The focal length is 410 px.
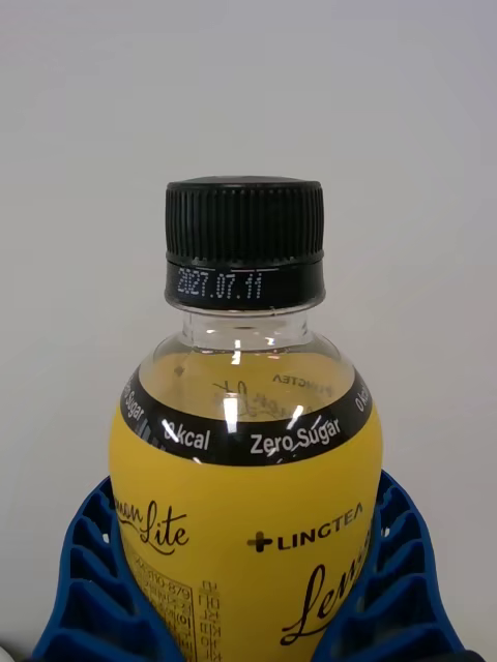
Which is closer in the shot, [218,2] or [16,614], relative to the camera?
[218,2]

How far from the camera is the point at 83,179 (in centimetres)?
19.7

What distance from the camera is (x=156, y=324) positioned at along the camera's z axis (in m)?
0.203

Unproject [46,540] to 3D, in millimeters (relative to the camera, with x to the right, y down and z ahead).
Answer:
(-107, 111, 214)

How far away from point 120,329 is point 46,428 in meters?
0.066

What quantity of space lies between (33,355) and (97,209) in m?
0.080

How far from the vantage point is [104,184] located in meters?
0.198

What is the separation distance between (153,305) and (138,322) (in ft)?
0.037

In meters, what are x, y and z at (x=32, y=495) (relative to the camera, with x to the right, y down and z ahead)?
(-0.112, 0.086, 0.211)

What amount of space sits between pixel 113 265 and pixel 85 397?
69 mm

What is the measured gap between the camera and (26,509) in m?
0.211

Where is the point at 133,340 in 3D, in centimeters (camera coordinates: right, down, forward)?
(-5.7, 0.4, 20.2)

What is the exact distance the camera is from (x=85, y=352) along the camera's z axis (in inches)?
7.96

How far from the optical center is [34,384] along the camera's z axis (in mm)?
205

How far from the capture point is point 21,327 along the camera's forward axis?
201mm

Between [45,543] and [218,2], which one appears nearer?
[218,2]

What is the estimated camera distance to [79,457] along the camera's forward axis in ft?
0.688

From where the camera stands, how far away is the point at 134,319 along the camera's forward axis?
201 millimetres

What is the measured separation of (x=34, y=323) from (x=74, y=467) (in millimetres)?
77

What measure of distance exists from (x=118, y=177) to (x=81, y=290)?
0.058m
